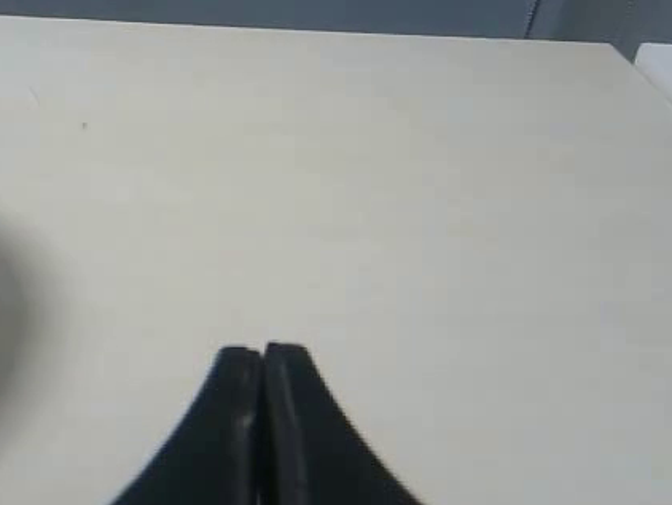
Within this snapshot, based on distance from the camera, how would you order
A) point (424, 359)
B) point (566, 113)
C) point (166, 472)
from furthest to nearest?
point (566, 113) > point (424, 359) > point (166, 472)

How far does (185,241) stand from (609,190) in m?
0.27

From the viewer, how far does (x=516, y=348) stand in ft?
1.29

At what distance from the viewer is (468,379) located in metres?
0.37

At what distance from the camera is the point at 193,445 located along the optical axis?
0.284 feet

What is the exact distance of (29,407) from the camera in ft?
1.08

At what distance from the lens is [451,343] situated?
39.0cm

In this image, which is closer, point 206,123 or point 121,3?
point 206,123

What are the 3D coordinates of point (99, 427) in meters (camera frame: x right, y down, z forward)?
(-0.098, 0.072, 0.325)

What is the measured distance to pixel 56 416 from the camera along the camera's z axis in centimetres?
32.6

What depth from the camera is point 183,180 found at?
0.47m

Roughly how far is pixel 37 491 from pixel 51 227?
0.16 metres

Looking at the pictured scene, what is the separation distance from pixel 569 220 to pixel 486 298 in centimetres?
9.9

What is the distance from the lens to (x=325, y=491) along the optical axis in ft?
0.26

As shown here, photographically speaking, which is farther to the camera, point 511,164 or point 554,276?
point 511,164

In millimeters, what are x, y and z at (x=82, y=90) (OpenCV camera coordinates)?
(-180, -115, 539)

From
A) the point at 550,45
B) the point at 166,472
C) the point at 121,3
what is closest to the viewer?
the point at 166,472

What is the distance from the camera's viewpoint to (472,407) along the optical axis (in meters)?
0.36

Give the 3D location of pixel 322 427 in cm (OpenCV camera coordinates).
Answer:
(-0.2, 2.0, 9.2)

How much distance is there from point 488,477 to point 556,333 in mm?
100

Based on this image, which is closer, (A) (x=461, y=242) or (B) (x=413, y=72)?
(A) (x=461, y=242)

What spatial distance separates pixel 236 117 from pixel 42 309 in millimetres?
218

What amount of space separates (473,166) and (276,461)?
17.62 inches
